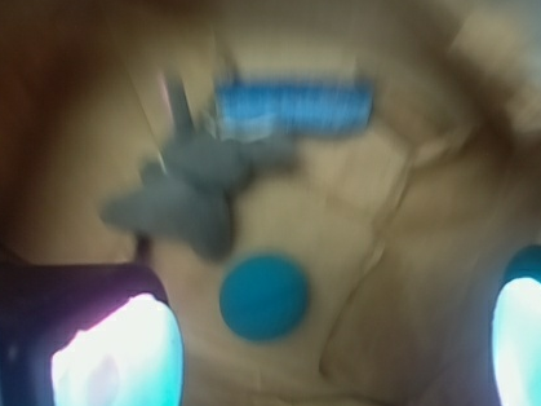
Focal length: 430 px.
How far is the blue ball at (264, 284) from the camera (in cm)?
21.2
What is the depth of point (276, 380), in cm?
20.8
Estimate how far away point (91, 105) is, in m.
0.227
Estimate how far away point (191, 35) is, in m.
0.226
